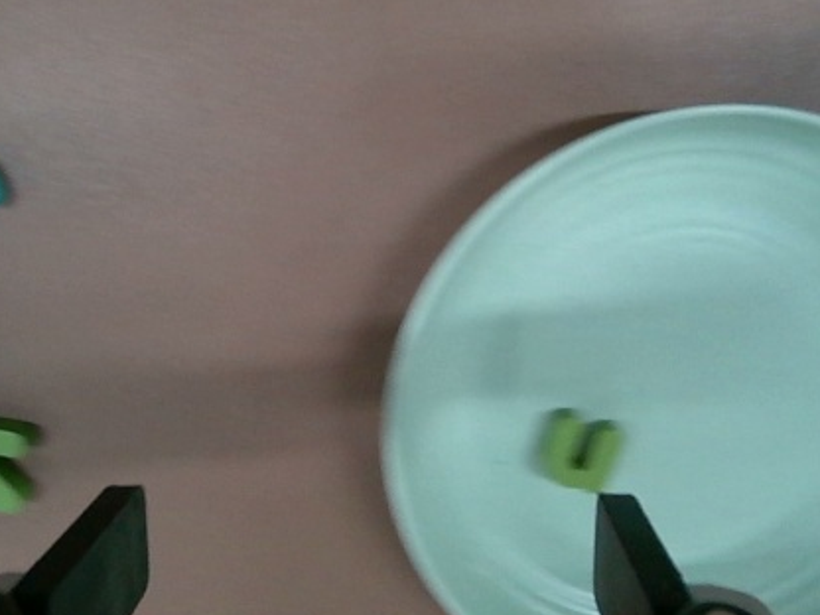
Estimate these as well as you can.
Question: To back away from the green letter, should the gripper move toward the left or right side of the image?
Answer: Left

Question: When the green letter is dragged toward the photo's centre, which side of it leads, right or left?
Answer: Left

